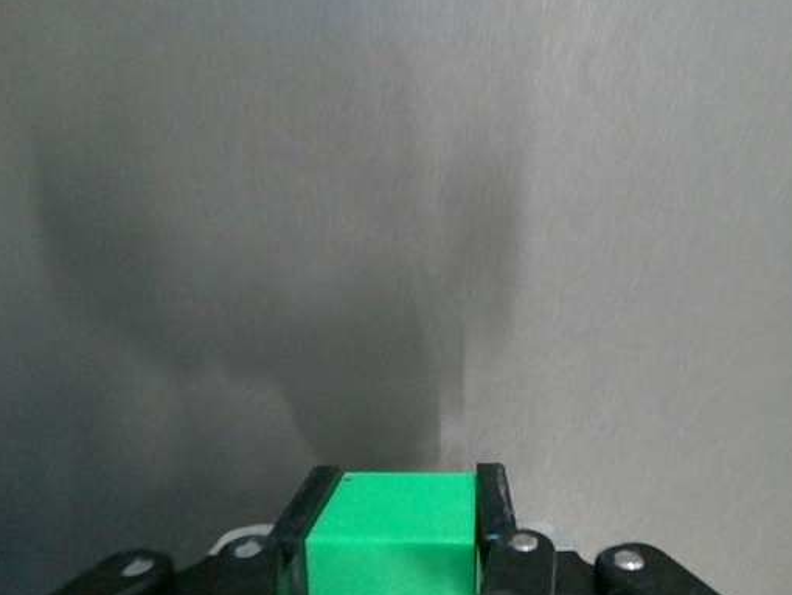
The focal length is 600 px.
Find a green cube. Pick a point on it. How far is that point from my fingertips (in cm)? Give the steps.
Where the fingertips would meet: pixel (408, 524), depth ≈ 16.4 cm
Green cube: pixel (390, 542), depth ≈ 12.2 cm
Forward = object depth - fingertip depth = 12.2 - 16.4 = -4.2 cm
Right of the fingertips ≈ -0.1 cm
Down from the fingertips ≈ -1.2 cm
Distance = √(forward² + right² + down²) = √((-4.2)² + (-0.1)² + (-1.2)²) = 4.4 cm
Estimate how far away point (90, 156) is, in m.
0.176
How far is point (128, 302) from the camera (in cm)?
18.3
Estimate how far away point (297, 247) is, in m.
0.182
